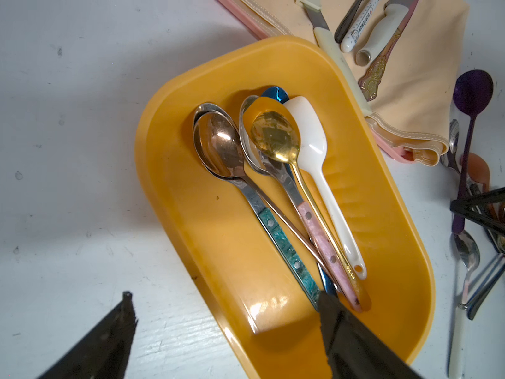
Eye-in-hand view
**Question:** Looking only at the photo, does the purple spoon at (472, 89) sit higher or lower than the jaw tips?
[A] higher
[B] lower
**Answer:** A

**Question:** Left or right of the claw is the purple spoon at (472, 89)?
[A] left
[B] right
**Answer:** B

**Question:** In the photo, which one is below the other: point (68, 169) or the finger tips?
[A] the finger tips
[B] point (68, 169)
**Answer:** A

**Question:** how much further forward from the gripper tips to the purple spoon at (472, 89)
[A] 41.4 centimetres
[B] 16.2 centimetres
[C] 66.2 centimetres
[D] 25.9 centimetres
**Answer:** D

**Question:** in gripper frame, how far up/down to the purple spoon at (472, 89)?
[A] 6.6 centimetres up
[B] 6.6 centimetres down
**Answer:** A

